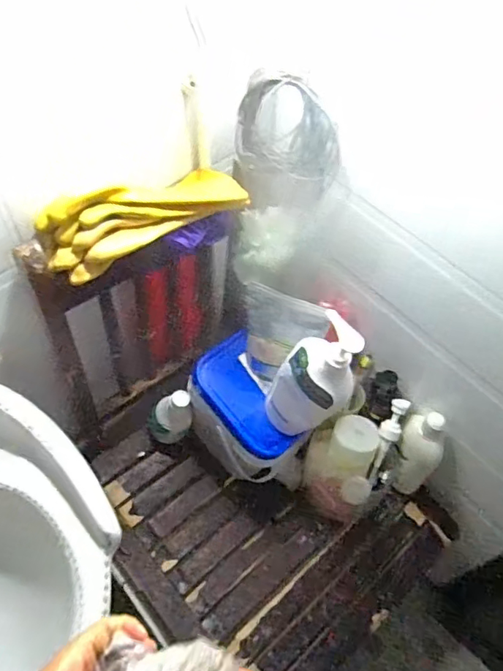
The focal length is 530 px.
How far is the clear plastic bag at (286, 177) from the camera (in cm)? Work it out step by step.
Opposite edges: (272, 69), (269, 285)
True span ≈ 30.1 cm
Apparent span = √((272 - 269)² + (285 - 69)²) = 216 px
Depth = focal length · true span / apparent span = 530 · 30.1 / 216 = 73.9 cm
